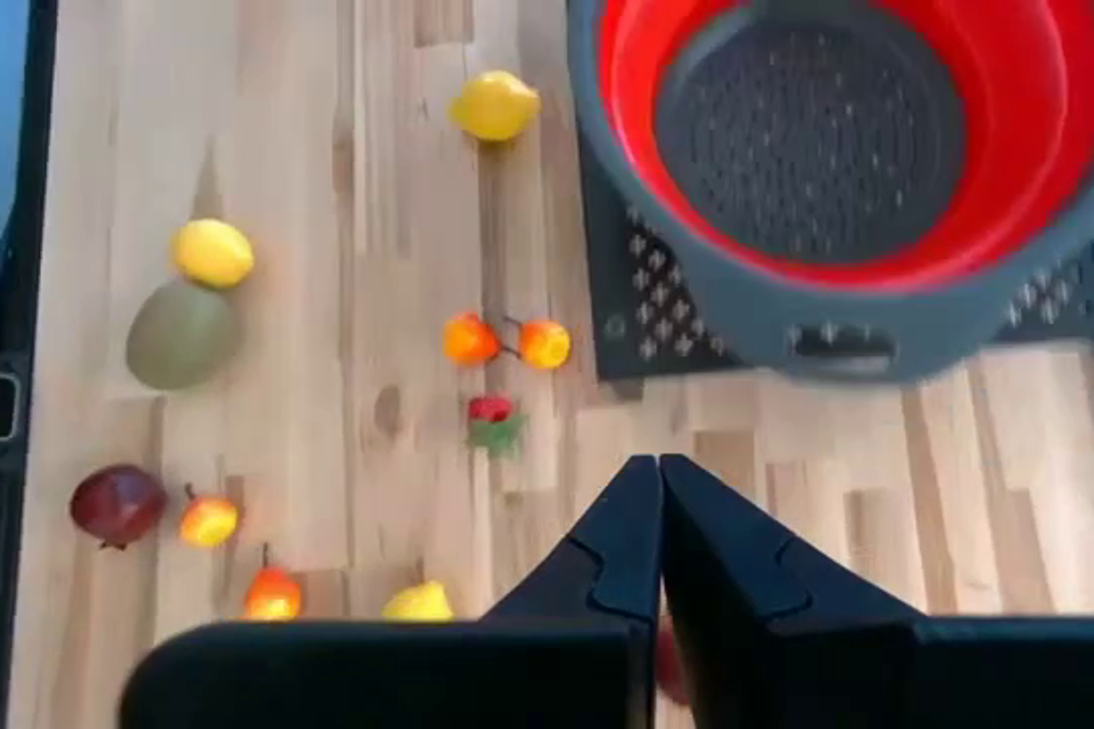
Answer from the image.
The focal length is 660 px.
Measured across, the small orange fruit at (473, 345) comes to 33 millimetres.
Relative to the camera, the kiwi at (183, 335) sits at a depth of 409 millimetres.
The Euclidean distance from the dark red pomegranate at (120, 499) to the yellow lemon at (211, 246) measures 165 millimetres.
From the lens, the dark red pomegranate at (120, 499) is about 397 millimetres away.
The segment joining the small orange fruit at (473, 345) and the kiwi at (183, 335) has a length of 181 millimetres.
